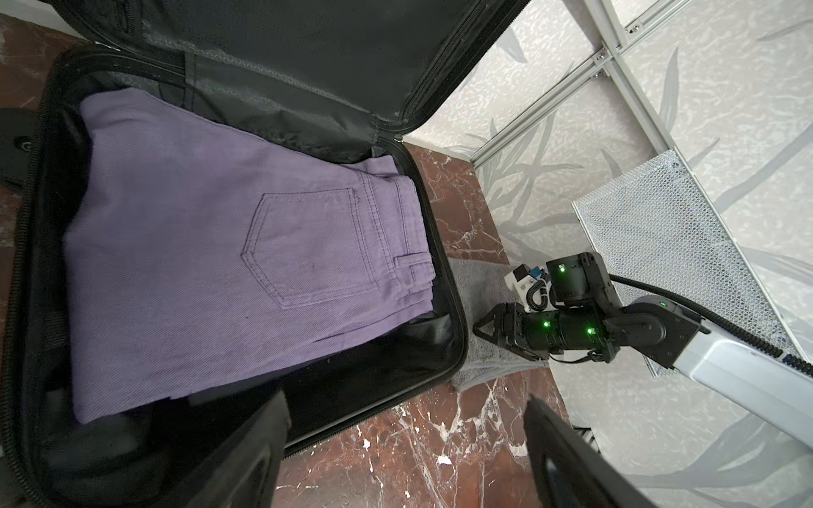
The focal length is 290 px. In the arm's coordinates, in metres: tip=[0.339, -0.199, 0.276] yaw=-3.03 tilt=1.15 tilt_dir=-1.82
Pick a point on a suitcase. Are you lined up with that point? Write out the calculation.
Suitcase: at (326, 76)
Spot straight below the gripper: (247, 434)
Error right in the image ≈ -0.022 m, ignoring height (the point only appears right of the landing spot because of the viewpoint)
Error up in the image ≈ 0.343 m
Image right, in the arm's axes = (cos(yaw), sin(yaw)) = (cos(-3.03), sin(-3.03)) = (-0.994, -0.111)
Image up, in the arm's axes = (-sin(yaw), cos(yaw)) = (0.111, -0.994)
Move = error right × image right + error up × image up = -0.022 × (-0.994, -0.111) + 0.343 × (0.111, -0.994) = (0.060, -0.339) m
Goal = tip + move = (0.339, -0.199) + (0.060, -0.339) = (0.399, -0.538) m
Length of the move = √(0.060² + (-0.339)²) = 0.344 m
Lined up (within 0.02 m)? 0.344 ≥ 0.02, so no
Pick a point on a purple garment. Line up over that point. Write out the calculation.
Purple garment: at (247, 255)
Spot straight below the gripper: (247, 434)
Error right in the image ≈ -0.039 m
Error up in the image ≈ 0.140 m
Image right, in the arm's axes = (cos(yaw), sin(yaw)) = (cos(-3.03), sin(-3.03)) = (-0.994, -0.111)
Image up, in the arm's axes = (-sin(yaw), cos(yaw)) = (0.111, -0.994)
Move = error right × image right + error up × image up = -0.039 × (-0.994, -0.111) + 0.140 × (0.111, -0.994) = (0.054, -0.135) m
Goal = tip + move = (0.339, -0.199) + (0.054, -0.135) = (0.393, -0.334) m
Length of the move = √(0.054² + (-0.135)²) = 0.145 m
Lined up to begin with (within 0.02 m)? 0.145 ≥ 0.02, so no
